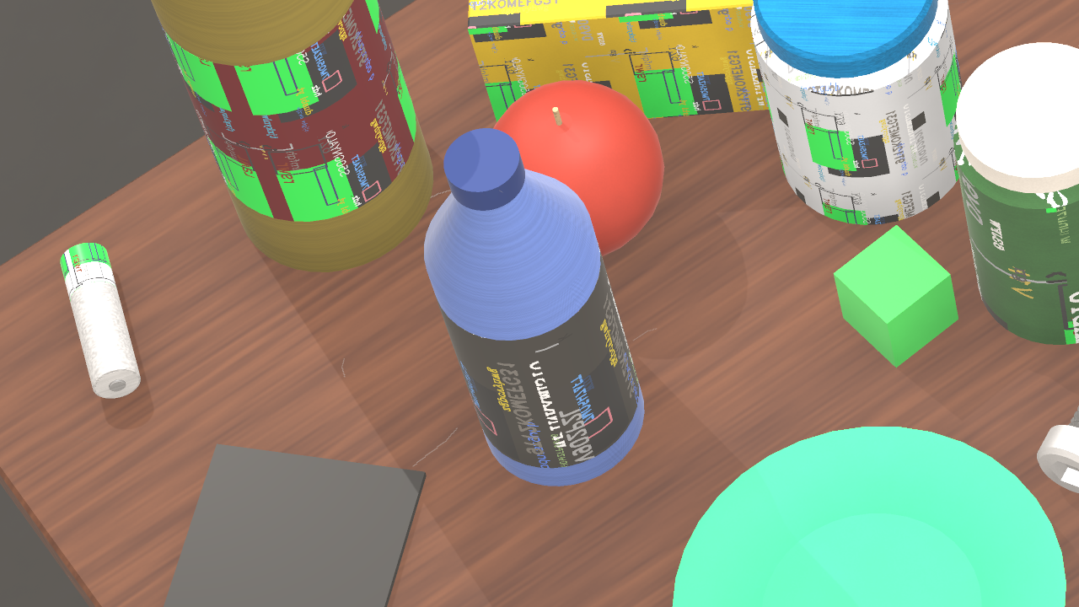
In this picture, how far from the camera is the cube located at (896, 296)?

about 6.5 feet

Camera-to-point (816, 137) range?

about 6.5 feet

More than 3.1 feet between the camera and the battery located at (100, 320)? Write 1 for yes and 0 for no.

1

How much is the distance from the cube located at (896, 296) to the battery located at (100, 320)?

about 1.1 feet

Tell me the distance from the viewpoint to the bottle located at (531, 316).

about 6.2 feet

From this vantage point, how far off is point (703, 87)?

about 6.8 feet

What is the depth value of point (571, 370)?

about 6.3 feet

